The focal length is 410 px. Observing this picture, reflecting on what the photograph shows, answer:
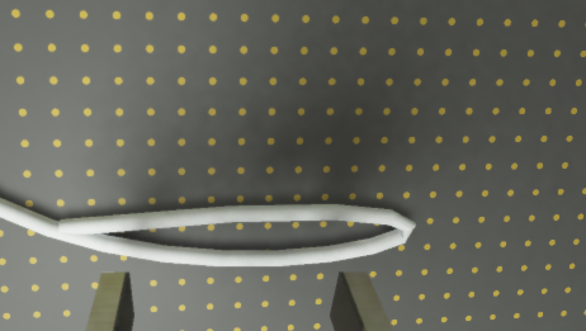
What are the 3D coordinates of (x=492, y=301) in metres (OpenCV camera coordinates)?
(0.083, 0.058, 0.209)

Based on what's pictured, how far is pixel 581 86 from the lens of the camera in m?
0.195

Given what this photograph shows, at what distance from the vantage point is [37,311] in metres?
0.149

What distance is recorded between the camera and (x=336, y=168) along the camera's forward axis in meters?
0.172

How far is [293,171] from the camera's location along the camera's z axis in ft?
0.547

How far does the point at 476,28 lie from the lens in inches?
6.89

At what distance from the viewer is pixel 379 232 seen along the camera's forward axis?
7.26 inches

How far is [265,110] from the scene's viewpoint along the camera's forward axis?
157 mm

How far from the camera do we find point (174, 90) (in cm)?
14.5

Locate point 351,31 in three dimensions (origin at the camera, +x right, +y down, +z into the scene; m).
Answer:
(0.020, -0.051, 0.160)

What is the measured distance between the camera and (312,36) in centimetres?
15.6
